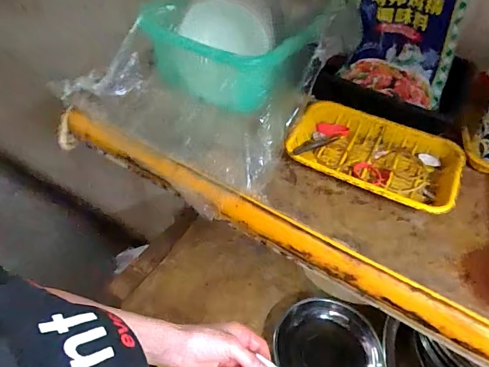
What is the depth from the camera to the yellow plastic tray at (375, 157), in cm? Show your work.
Opposite edges: (291, 128), (460, 184)
Real span across the line of sight ~ 19.7 cm
Apparent span = sqrt((460 - 291)**2 + (184 - 128)**2) = 178 px
Focal length ~ 370 px
Depth = focal length * real span / apparent span = 370 * 19.7 / 178 = 40.9 cm
